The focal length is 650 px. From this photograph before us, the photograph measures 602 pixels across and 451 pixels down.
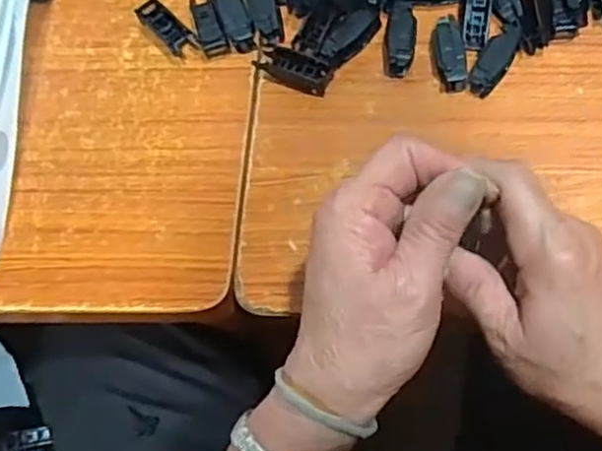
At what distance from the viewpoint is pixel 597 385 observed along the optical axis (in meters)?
0.260

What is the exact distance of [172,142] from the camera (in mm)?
429

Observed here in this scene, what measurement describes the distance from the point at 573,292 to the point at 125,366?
37.8 centimetres

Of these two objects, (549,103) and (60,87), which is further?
(60,87)

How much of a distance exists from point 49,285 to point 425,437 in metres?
0.284

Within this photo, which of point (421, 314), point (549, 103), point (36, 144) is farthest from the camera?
point (36, 144)

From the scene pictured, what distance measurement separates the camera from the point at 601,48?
39.7cm

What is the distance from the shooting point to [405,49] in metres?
0.406

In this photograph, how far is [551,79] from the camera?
0.396 m

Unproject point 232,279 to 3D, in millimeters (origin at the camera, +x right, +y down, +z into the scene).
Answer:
(-37, 30, 391)

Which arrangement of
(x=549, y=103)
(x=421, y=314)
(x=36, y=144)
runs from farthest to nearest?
(x=36, y=144)
(x=549, y=103)
(x=421, y=314)

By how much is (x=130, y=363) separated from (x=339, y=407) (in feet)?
1.006

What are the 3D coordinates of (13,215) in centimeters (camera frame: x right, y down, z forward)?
(-16.5, -0.7, 42.9)

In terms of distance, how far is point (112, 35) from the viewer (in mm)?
464

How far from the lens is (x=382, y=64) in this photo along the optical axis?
16.55 inches

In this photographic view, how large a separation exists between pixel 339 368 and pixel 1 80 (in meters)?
0.307

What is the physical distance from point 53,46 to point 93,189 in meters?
0.111

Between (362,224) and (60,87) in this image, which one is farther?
(60,87)

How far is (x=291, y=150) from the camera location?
0.411 meters

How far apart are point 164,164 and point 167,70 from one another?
0.221 feet

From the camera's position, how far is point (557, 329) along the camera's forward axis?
10.32 inches

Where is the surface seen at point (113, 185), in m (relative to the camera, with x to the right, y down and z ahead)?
(-0.109, -0.025, 0.425)

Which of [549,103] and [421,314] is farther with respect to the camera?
[549,103]
